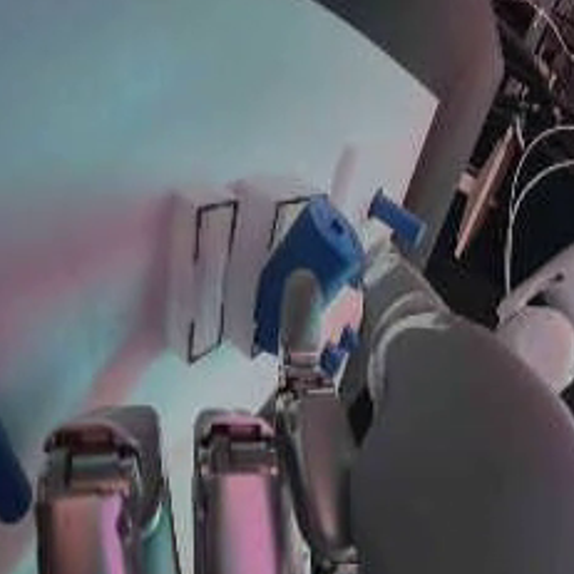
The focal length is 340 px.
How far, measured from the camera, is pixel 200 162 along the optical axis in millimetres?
122

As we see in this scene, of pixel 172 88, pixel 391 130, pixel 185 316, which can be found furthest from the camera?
pixel 391 130

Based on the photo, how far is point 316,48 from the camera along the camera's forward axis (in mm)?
143

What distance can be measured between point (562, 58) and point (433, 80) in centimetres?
133.5

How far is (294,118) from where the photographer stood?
0.501 feet

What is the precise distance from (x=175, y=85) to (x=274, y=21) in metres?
0.046

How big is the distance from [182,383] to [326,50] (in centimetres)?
14.4

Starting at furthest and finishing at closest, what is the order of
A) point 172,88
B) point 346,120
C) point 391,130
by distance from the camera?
point 391,130 > point 346,120 > point 172,88

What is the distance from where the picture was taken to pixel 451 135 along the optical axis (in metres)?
0.395

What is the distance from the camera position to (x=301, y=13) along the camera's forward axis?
128 mm

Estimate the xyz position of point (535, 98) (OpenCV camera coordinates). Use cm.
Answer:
(50.1, -35.9, 56.1)

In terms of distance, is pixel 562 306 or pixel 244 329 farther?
pixel 562 306

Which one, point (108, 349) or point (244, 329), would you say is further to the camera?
point (244, 329)

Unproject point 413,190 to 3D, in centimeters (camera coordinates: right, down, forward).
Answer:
(13.8, -9.2, 35.8)

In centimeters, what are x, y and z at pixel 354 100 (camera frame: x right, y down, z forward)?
(3.5, -8.8, 18.5)

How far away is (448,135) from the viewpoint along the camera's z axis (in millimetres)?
388

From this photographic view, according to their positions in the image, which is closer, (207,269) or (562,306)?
(207,269)

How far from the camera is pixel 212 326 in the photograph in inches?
5.70

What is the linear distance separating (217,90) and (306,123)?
5.8cm

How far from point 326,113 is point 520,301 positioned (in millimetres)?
299

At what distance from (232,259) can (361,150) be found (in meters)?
0.123

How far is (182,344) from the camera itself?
13.8 centimetres

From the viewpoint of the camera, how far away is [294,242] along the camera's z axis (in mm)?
136
